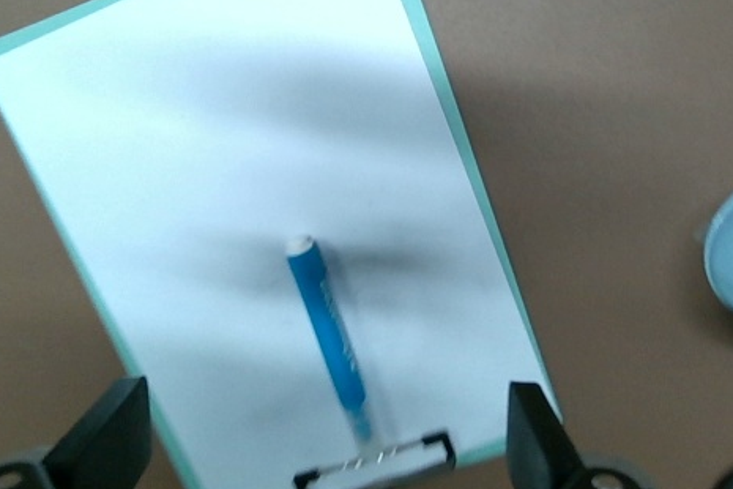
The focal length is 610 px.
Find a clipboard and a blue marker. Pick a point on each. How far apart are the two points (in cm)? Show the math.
Clipboard: at (253, 97), depth ≈ 30.9 cm
Blue marker: at (305, 259), depth ≈ 31.4 cm
Difference across the image ≈ 8.7 cm
Depth difference = 31.4 - 30.9 = 0.5 cm
Straight-line distance = √(difference across the image² + depth difference²) = √(8.7² + 0.5²) = 8.7 cm
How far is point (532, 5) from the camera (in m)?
0.30
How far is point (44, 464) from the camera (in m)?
0.11
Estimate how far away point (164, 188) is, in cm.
32.1
